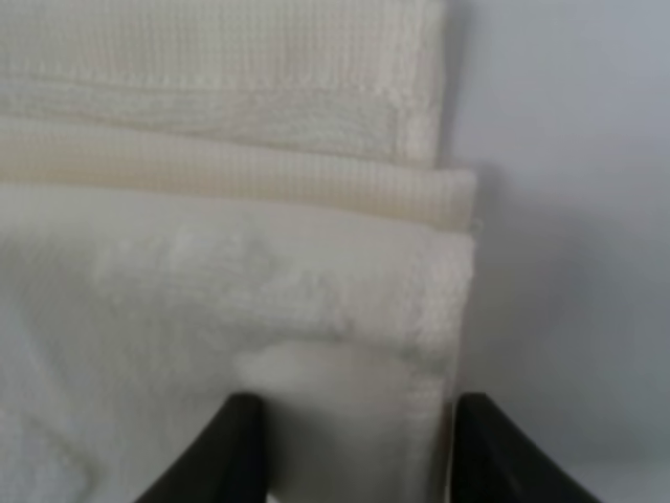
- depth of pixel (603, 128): 11.5 cm
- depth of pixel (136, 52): 11.4 cm
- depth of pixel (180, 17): 11.1 cm
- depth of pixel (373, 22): 10.9 cm
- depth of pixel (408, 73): 11.0 cm
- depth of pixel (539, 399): 13.5 cm
